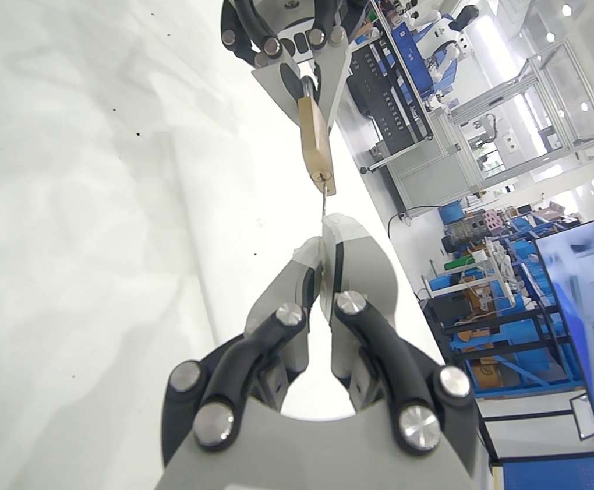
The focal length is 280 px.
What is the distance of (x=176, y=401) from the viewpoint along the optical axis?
0.224 feet

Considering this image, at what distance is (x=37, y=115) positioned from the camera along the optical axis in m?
0.168

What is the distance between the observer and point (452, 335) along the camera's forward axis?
247.6 cm

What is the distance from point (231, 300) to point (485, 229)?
5.593 metres

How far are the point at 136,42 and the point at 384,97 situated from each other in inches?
109.10

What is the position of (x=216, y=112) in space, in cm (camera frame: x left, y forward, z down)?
(8.5, 29.5, -14.4)

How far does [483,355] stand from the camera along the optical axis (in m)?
2.281

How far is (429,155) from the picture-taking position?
9.164 ft

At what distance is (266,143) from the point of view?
13.67 inches

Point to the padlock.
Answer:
(314, 134)

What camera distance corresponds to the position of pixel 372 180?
9.409ft

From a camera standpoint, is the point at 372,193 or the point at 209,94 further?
the point at 372,193

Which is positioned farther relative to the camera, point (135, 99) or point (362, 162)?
point (362, 162)

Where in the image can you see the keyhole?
[321, 176]

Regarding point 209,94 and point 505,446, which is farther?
point 505,446

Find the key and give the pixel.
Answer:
(324, 200)

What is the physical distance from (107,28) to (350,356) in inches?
12.47

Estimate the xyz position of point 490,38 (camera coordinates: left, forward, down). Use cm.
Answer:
(-355.4, 458.2, -379.0)

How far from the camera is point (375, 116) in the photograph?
8.492 feet

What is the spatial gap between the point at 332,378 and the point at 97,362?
22.0 cm
